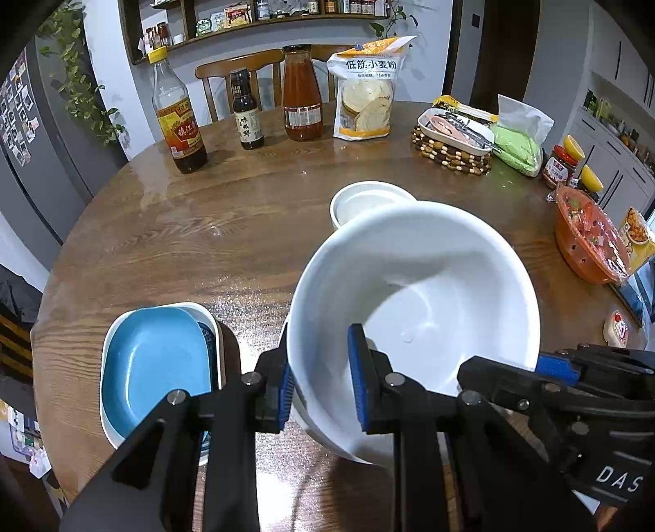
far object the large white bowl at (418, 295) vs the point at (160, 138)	the point at (160, 138)
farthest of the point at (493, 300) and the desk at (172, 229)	the desk at (172, 229)
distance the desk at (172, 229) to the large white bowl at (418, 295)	32.1cm
